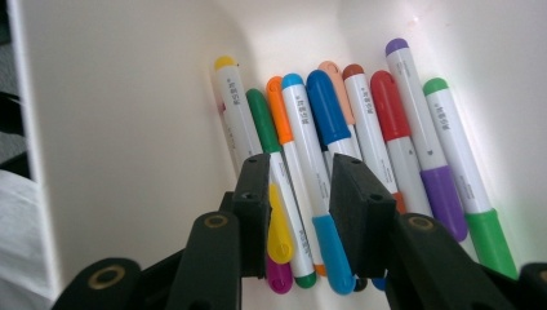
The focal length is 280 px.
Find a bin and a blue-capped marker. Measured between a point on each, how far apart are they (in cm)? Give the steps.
Bin: at (120, 80), depth ≈ 9.3 cm
Blue-capped marker: at (294, 96), depth ≈ 18.1 cm
Offset in the image plane ≈ 6.6 cm
Depth offset = 18.1 - 9.3 = 8.8 cm
Straight-line distance = √(offset in the image plane² + depth offset²) = √(6.6² + 8.8²) = 11.0 cm
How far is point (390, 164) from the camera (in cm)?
17.8
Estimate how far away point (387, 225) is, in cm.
7.2
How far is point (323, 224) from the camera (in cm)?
17.1
